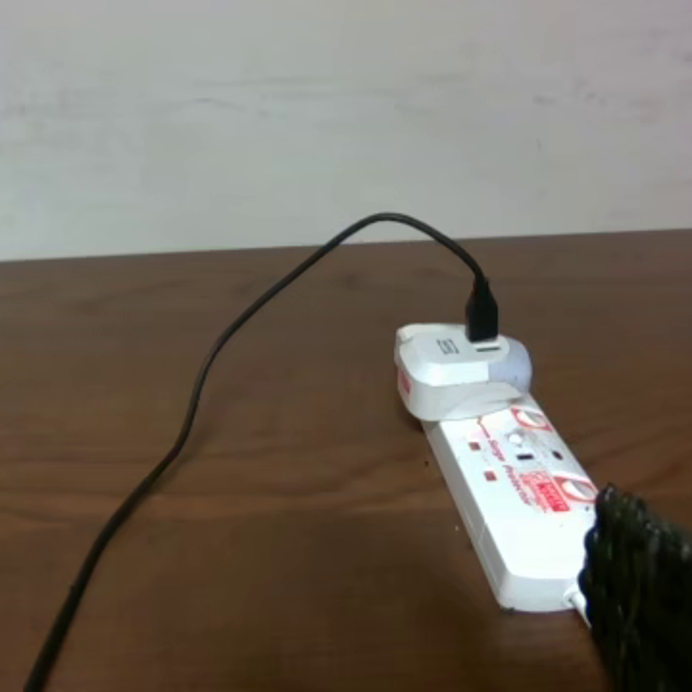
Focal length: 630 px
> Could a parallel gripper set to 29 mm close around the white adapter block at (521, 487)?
no
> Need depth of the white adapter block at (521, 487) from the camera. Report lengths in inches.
11.7 in
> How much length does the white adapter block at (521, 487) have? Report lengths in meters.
0.104 m
